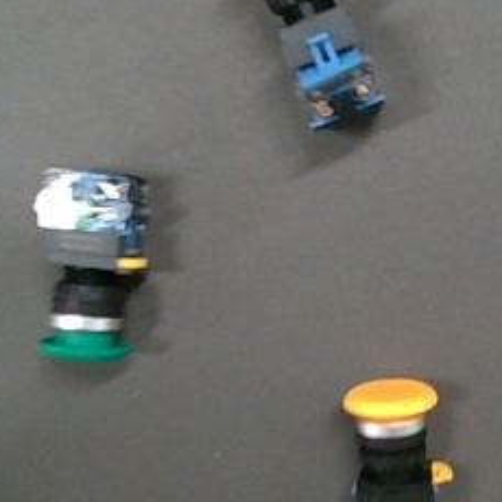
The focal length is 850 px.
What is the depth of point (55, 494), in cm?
38.8
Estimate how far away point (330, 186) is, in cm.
35.9
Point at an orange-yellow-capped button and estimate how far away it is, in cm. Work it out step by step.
Pixel: (385, 398)
Edges: (343, 400), (437, 400)
Span in the image = 437 - 343 = 94 px
Real span ≈ 3.9 cm
Depth = focal length * real span / span in the image = 850 * 3.9 / 94 = 35.3 cm
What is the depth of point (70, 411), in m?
0.381
